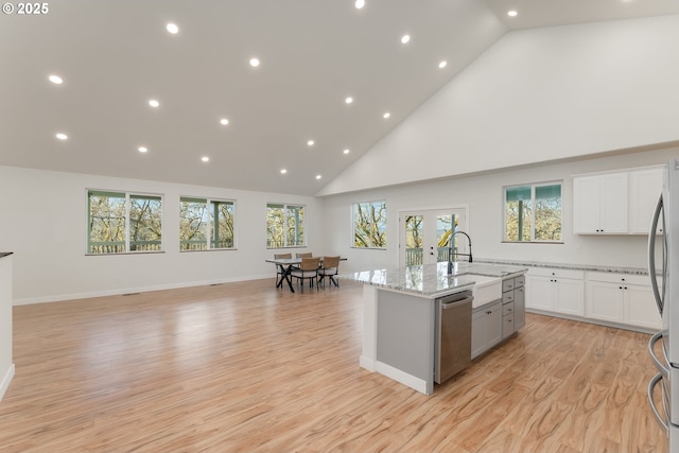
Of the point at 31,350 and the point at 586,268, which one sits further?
the point at 586,268

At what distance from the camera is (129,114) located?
16.5ft

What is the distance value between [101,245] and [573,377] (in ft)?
27.9

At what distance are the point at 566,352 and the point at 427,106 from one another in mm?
5212

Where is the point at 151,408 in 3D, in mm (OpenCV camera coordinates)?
(-1496, 1449, 2391)

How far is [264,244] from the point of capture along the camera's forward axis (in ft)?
30.0

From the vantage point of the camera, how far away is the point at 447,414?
2318mm

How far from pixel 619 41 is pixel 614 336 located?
163 inches

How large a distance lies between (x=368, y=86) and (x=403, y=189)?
120 inches

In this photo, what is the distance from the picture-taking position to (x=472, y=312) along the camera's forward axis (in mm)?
3053

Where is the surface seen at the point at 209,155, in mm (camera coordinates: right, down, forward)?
(-2896, -1584, 6707)

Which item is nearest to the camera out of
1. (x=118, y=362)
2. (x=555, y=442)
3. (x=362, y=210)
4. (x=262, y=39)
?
(x=555, y=442)

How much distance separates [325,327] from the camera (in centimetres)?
445

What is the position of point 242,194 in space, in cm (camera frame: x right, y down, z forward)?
(-281, -92, 873)

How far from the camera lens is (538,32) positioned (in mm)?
5020

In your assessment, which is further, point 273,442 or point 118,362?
point 118,362

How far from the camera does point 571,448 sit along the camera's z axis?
196 cm

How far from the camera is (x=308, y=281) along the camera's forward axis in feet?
27.8

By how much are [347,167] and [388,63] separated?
370 cm

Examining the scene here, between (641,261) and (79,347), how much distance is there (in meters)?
7.85

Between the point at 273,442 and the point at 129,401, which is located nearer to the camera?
the point at 273,442

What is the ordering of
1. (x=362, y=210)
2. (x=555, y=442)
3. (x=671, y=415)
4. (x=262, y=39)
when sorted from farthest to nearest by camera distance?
(x=362, y=210), (x=262, y=39), (x=555, y=442), (x=671, y=415)

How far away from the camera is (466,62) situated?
5777 millimetres
